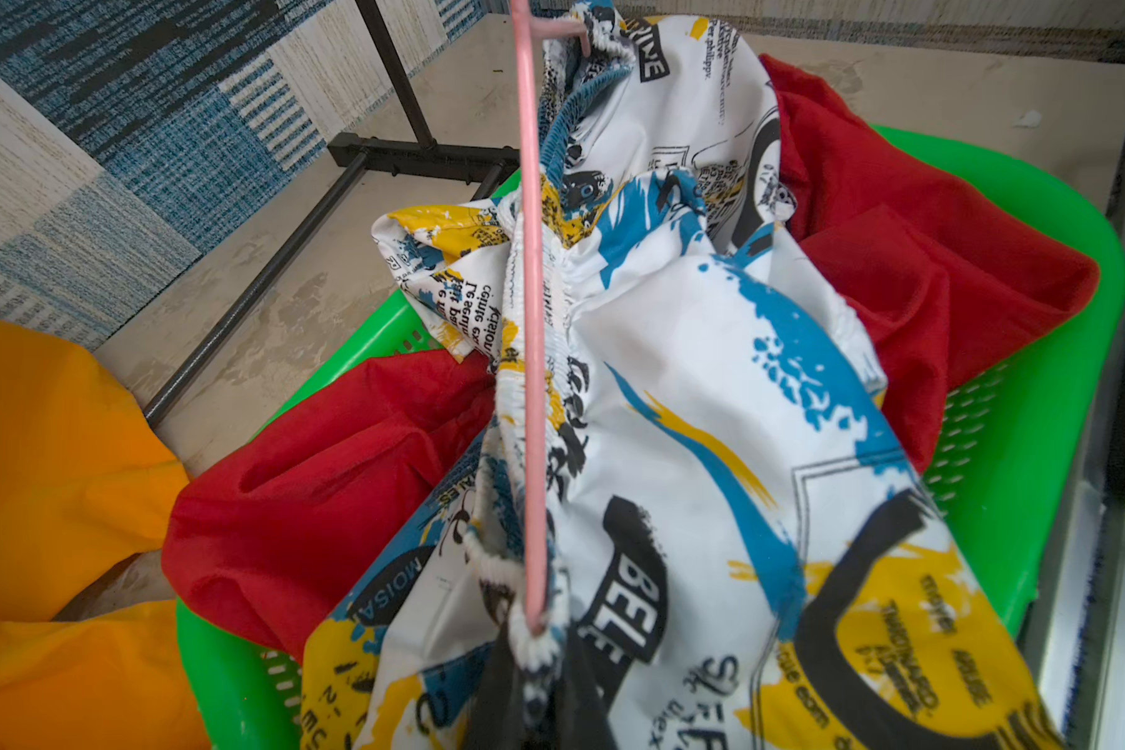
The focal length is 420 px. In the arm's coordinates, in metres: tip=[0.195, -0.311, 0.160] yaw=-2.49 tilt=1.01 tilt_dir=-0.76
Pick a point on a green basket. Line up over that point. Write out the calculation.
Green basket: pixel (1018, 412)
Going straight down, the gripper lands at: (542, 601)
Offset right in the picture ~ 0.148 m
Offset up in the picture ~ 0.053 m
Picture right, in the arm's axes = (cos(yaw), sin(yaw)) = (cos(-2.49), sin(-2.49)) = (-0.795, -0.606)
Picture up, in the arm's axes = (-sin(yaw), cos(yaw)) = (0.606, -0.795)
Move = offset right * picture right + offset up * picture up = 0.148 * (-0.795, -0.606) + 0.053 * (0.606, -0.795) = (-0.086, -0.132) m
Target = tip + move = (0.195, -0.311) + (-0.086, -0.132) = (0.109, -0.443) m
Distance to move = sqrt((-0.086)**2 + (-0.132)**2) = 0.158 m
Lined up already (within 0.02 m)? 0.158 >= 0.02, so no
